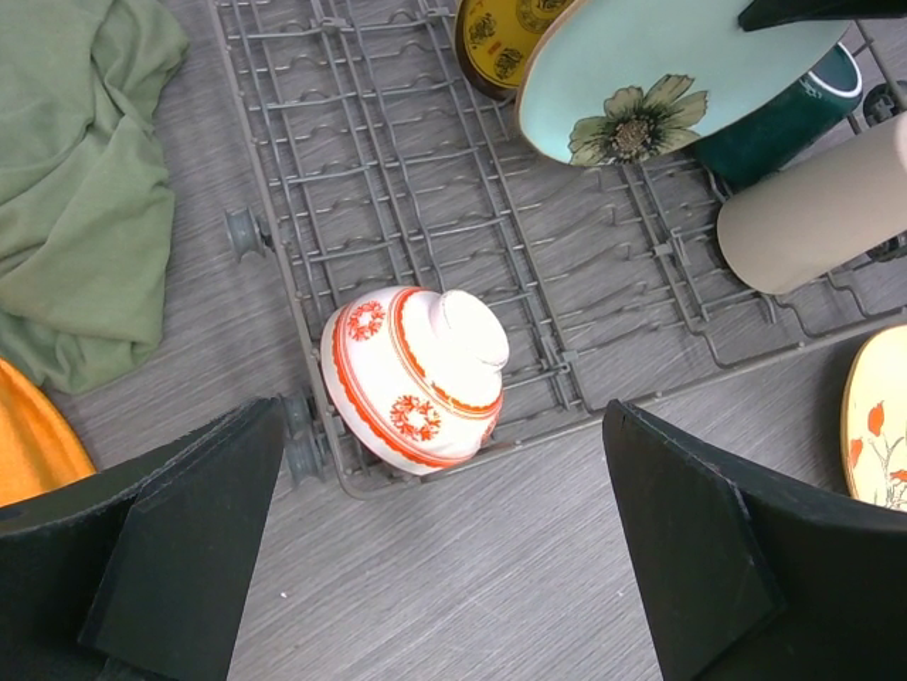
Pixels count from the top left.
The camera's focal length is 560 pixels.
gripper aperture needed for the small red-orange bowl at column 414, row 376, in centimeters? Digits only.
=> 8.9
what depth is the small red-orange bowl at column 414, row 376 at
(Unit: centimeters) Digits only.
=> 26.9
